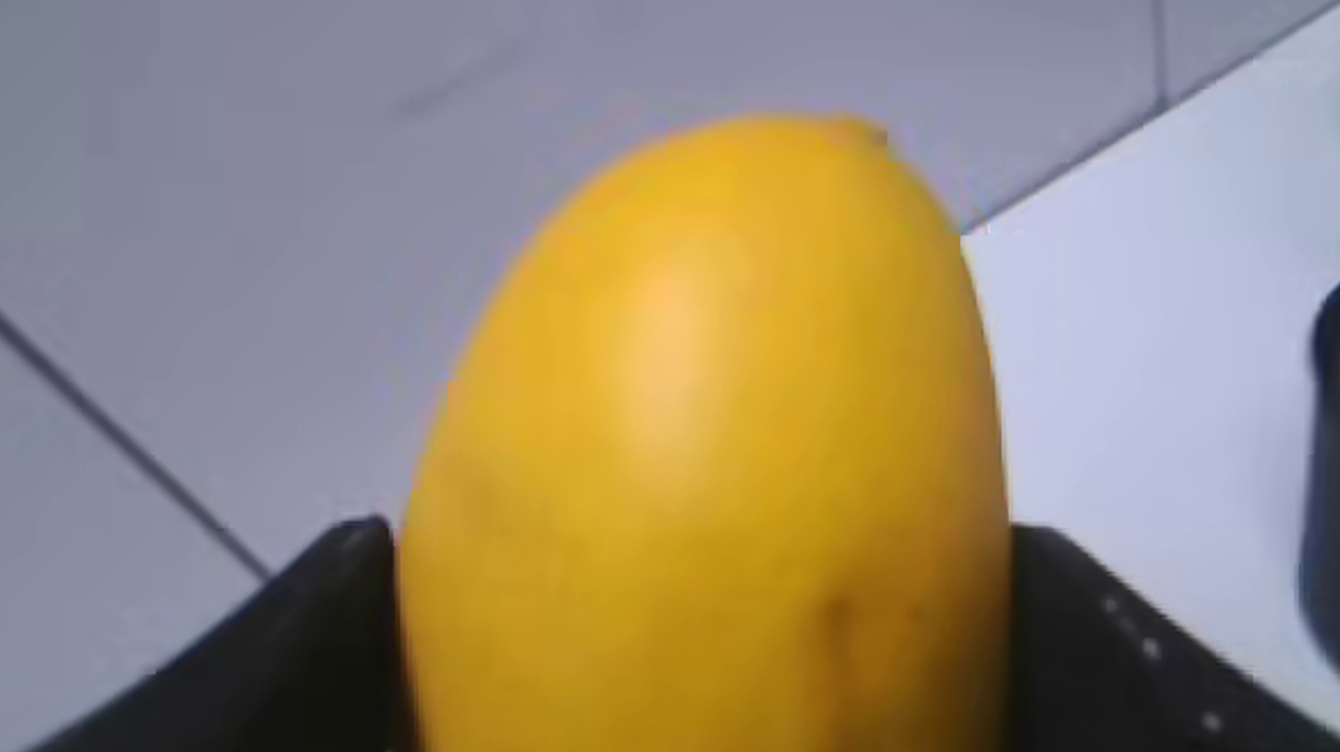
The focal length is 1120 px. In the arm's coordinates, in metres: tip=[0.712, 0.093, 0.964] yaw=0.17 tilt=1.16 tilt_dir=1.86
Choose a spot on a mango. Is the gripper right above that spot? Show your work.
Mango: at (703, 529)
Where the gripper would land: (692, 637)
Offset right in the image ≈ 0.011 m
Offset up in the image ≈ -0.012 m (measured in the arm's xy plane; from this camera angle, the point appears above the landing spot)
Image right, in the arm's axes = (cos(yaw), sin(yaw)) = (cos(0.17), sin(0.17)) = (0.986, 0.169)
Image up, in the arm's axes = (-sin(yaw), cos(yaw)) = (-0.169, 0.986)
Move = offset right * image right + offset up * image up = 0.011 * (0.986, 0.169) + (-0.012) * (-0.169, 0.986) = (0.013, -0.010) m
Target = tip + move = (0.712, 0.093) + (0.013, -0.010) = (0.725, 0.083) m
Length of the move = sqrt(0.013^2 + (-0.010)^2) = 0.016 m
Lined up (within 0.02 m)? 0.016 < 0.02, so yes
